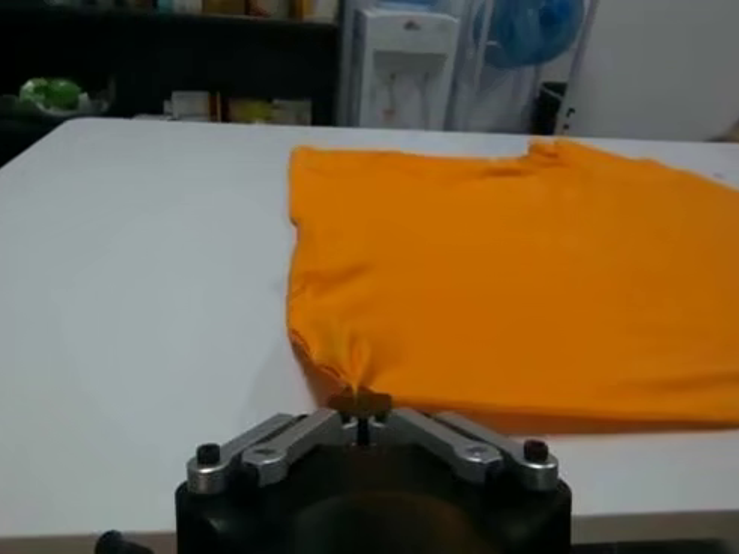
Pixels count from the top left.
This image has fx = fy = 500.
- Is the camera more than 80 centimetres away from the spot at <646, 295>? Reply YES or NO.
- NO
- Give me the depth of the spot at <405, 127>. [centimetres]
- 172.1 centimetres
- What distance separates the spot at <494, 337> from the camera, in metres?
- 0.329 metres
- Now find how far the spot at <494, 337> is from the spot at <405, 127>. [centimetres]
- 149.9 centimetres
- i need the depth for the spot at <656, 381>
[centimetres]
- 30.7 centimetres
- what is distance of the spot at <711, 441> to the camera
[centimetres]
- 27.3 centimetres
